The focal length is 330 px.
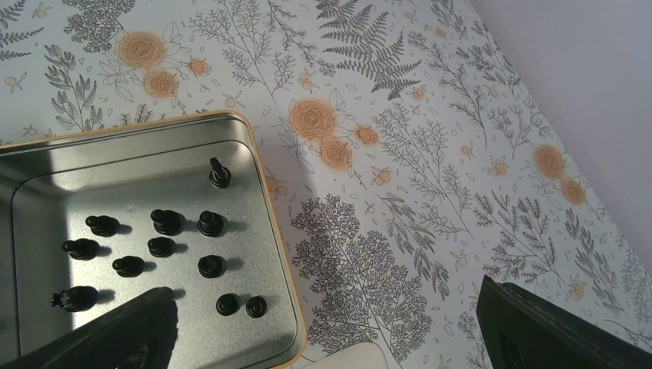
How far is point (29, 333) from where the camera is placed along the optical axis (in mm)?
221

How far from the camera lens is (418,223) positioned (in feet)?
1.009

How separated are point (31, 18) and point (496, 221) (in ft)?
1.546

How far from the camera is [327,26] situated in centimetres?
35.9

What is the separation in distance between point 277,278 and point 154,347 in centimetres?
18.2

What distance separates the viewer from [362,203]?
303 millimetres

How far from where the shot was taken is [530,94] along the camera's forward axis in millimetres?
386

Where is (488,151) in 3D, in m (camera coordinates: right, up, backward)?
(0.171, 0.038, -0.349)

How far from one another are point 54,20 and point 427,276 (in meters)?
0.410

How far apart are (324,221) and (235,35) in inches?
8.18

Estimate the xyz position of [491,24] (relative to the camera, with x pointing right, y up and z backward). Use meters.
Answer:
(0.205, 0.203, -0.409)

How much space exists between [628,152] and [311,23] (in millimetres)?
348

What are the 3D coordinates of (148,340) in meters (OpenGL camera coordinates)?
(-0.045, -0.038, -0.082)

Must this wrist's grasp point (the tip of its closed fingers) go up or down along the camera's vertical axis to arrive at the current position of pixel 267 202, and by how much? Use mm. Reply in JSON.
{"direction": "up", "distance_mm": 22}

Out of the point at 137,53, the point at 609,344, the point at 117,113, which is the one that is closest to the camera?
the point at 609,344

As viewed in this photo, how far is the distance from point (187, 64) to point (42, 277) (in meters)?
0.209

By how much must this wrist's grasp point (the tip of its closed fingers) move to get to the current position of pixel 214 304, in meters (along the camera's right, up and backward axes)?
(-0.088, -0.056, -0.155)

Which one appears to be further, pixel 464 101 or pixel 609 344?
pixel 464 101

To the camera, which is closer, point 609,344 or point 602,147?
point 609,344

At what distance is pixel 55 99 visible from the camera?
278 mm

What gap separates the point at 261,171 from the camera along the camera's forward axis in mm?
250

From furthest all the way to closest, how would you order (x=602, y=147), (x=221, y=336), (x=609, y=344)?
1. (x=602, y=147)
2. (x=221, y=336)
3. (x=609, y=344)

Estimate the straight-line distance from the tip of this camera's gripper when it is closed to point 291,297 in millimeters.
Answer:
164

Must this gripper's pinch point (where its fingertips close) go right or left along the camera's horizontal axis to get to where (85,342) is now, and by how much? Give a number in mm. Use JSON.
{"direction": "left", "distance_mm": 49}

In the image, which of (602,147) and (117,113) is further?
(602,147)

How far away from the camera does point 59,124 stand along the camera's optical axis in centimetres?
27.2

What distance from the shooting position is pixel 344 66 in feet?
1.136
